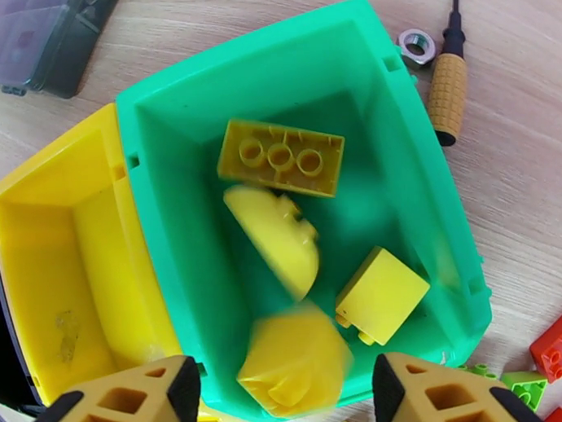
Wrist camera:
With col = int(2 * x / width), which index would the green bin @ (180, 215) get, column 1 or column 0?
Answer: column 0
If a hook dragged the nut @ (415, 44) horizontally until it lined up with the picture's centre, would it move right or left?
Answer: left
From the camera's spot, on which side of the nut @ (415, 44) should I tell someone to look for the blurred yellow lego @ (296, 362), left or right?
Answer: left
